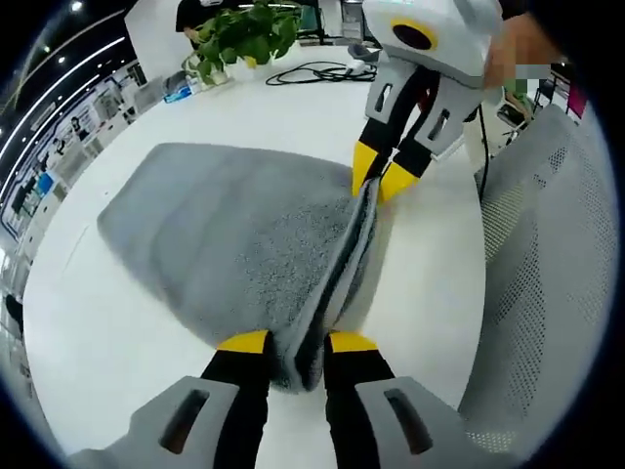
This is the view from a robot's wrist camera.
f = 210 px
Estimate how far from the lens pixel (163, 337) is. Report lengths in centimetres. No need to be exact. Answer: around 13 centimeters
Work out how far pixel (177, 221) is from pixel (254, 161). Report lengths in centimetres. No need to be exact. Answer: around 10 centimeters
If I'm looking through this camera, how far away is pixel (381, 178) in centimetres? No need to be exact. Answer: around 15 centimeters
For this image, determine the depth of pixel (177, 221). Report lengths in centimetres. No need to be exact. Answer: around 17 centimeters
